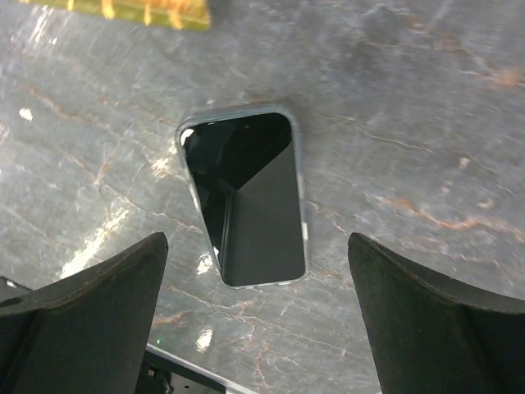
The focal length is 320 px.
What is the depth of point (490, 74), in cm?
19.0
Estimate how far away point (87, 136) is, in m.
0.202
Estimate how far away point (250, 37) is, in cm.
17.4
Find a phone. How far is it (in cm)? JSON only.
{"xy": [245, 197], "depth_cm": 22.2}
